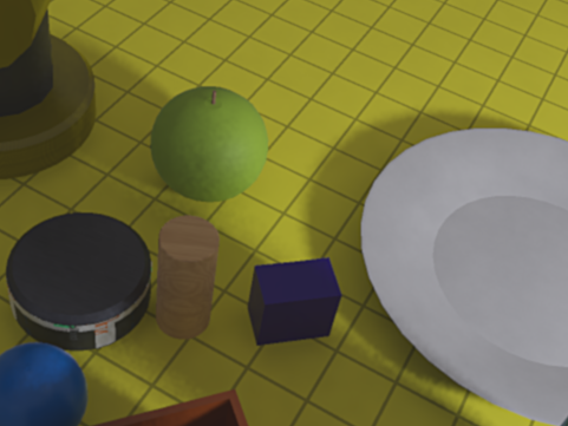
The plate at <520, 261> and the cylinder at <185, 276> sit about twenty-five centimetres from each other.
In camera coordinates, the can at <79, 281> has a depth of forty-nine centimetres.
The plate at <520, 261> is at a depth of fifty-nine centimetres.
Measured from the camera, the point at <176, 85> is sixty-seven centimetres away.
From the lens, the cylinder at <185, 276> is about forty-six centimetres away.
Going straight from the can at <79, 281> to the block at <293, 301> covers twelve centimetres.
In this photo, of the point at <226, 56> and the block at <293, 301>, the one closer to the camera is the block at <293, 301>.
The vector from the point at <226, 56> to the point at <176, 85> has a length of six centimetres.
